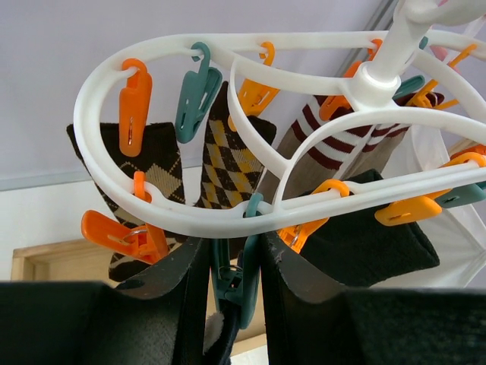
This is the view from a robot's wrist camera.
Query: If you stood opposite the camera facing the lens, which side is the orange clip at [134, 95] on, left or right?
A) left
B) right
Result: B
Query: Taking min over x of the image's centre point and the orange clip at [134, 95], which would be picked, the centre or the object?
A) the centre
B) the object
Result: B
